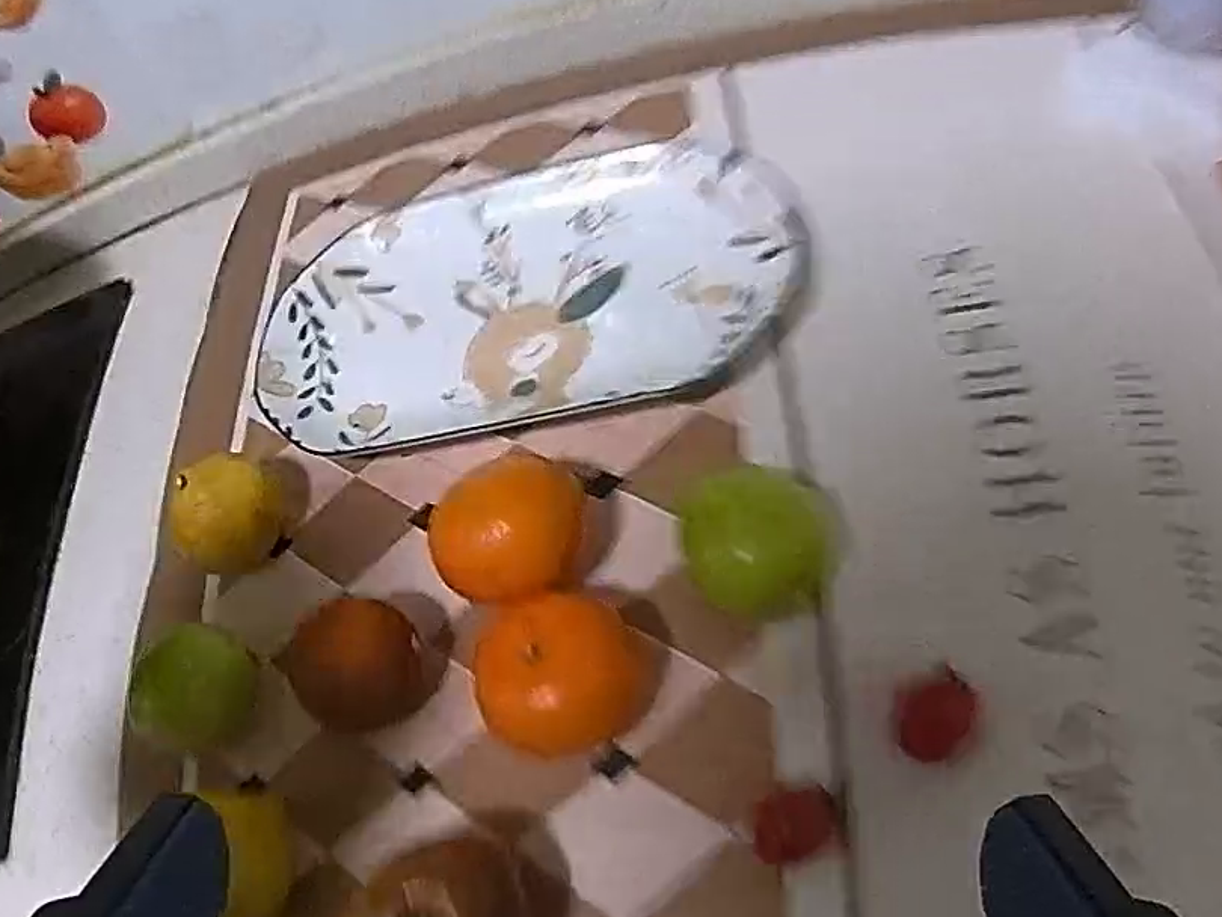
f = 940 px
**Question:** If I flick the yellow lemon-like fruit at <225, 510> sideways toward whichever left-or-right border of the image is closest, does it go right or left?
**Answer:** Left.

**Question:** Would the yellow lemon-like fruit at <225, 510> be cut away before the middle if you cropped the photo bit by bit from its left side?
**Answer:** Yes.

